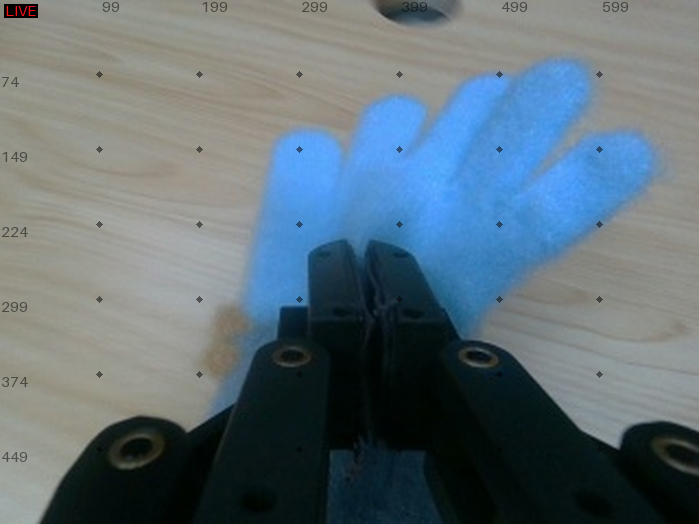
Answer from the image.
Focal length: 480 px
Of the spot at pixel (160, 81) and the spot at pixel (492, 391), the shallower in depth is the spot at pixel (492, 391).
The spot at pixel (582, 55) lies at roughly 25.5 centimeters from the camera.
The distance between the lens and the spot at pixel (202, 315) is 17.1 centimeters.
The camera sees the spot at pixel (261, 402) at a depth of 6.3 centimeters.
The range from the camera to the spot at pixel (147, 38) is 25.7 centimeters.
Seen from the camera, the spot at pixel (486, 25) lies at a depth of 26.8 centimeters.
